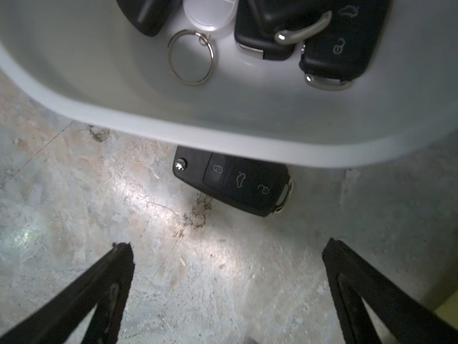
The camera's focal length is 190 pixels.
Question: In this picture, how far from the camera is the key (centimeters)? Round it.
Answer: 11

Question: For the key, give the up-or-down offset from the gripper's boresight in the wrist image. Give it in centimeters. Round it. Count up as positive.
Answer: 3

